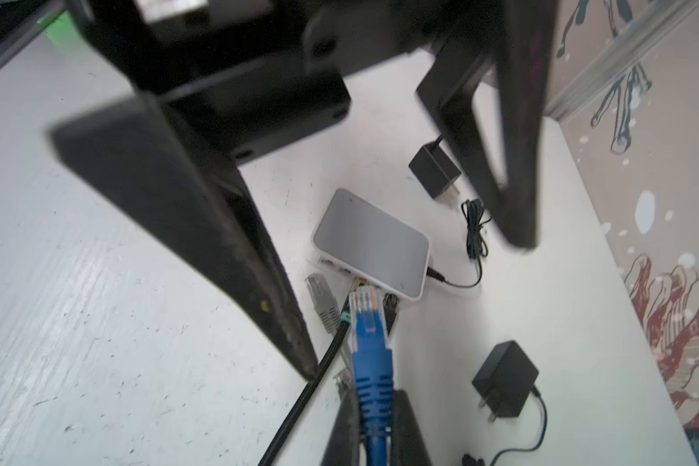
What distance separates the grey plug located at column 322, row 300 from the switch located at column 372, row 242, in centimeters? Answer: 6.2 cm
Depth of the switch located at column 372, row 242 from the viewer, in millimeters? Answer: 256 mm
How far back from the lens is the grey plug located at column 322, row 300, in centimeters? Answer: 23.2 cm
